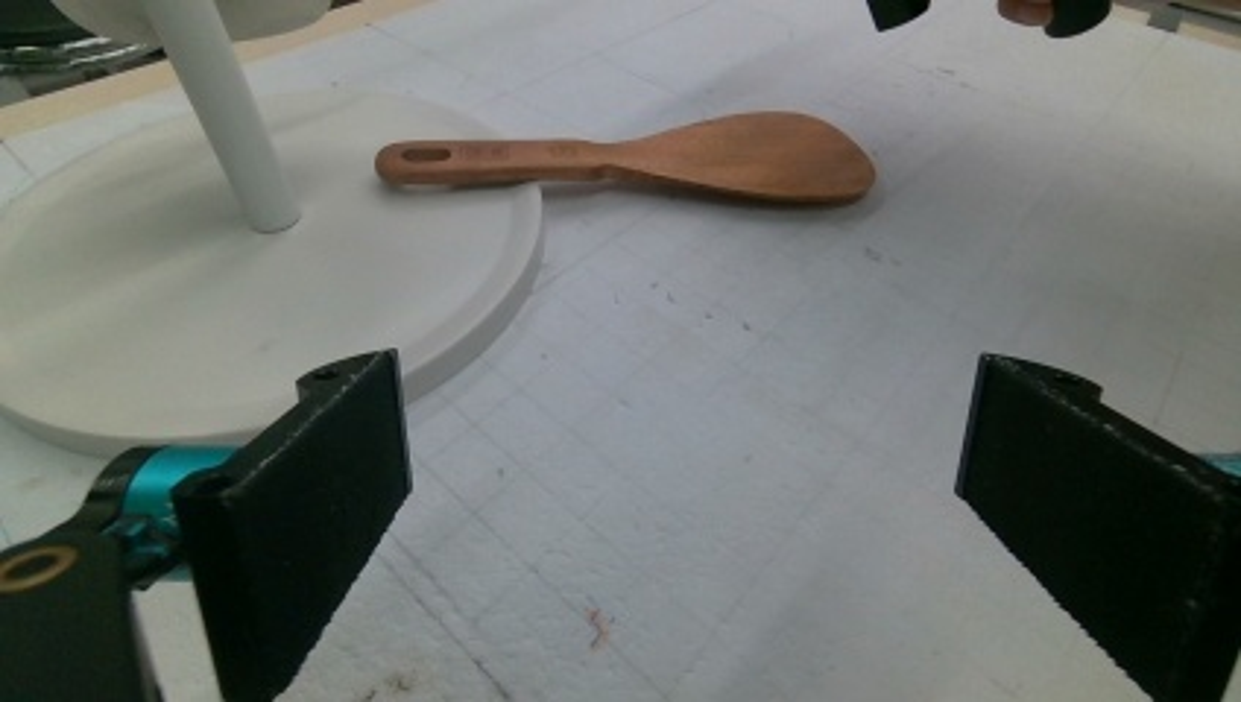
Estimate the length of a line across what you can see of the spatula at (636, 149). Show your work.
True size ≈ 19.6 cm
Opposite edges: (444, 140), (871, 162)
Size in the image = √((871 - 444)² + (162 - 140)²) = 428 px
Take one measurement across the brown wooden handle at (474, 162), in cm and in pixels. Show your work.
True size ≈ 9.4 cm
Opposite edges: (376, 162), (604, 162)
Size in the image = 604 - 376 = 228 px
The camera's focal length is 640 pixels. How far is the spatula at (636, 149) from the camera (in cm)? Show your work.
Distance from the camera = focal length · true size / size in the image = 640 · 19.6 / 428 = 29.3 cm
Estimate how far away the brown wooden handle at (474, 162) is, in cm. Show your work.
Distance from the camera = focal length · true size / size in the image = 640 · 9.4 / 228 = 26.4 cm
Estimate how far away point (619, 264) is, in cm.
25.5
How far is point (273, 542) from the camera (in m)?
0.067
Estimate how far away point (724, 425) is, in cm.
20.5
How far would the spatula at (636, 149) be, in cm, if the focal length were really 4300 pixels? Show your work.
Distance from the camera = focal length · true size / size in the image = 4300 · 19.6 / 428 = 196.9 cm
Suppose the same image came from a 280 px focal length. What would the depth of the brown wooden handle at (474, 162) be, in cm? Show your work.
Distance from the camera = focal length · true size / size in the image = 280 · 9.4 / 228 = 11.5 cm
